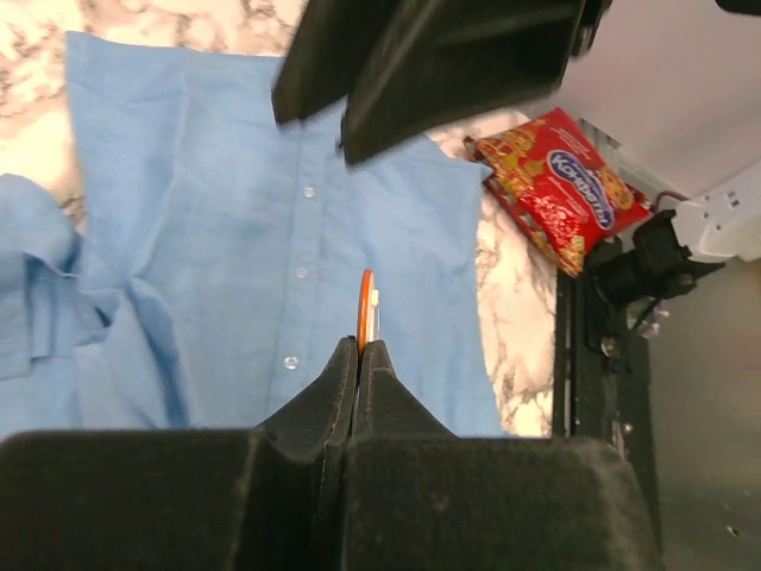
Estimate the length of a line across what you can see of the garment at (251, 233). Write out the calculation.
Real size ~ 39.2 cm
Endpoints: (58, 229), (475, 238)
Size in the image = sqrt((475 - 58)**2 + (238 - 229)**2) = 417 px
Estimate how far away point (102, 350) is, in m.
0.263
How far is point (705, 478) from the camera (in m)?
0.581
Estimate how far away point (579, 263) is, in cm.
56.7
